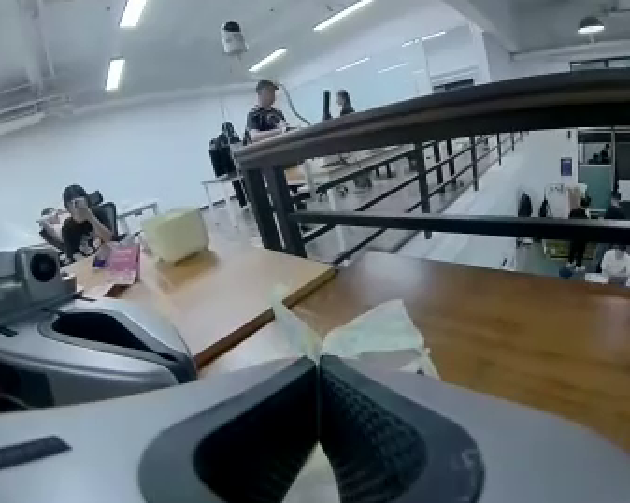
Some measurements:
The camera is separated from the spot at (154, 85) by 4.461 metres.
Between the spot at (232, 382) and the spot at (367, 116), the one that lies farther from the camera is the spot at (367, 116).
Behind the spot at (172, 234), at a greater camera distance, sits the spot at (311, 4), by 2.800 metres.
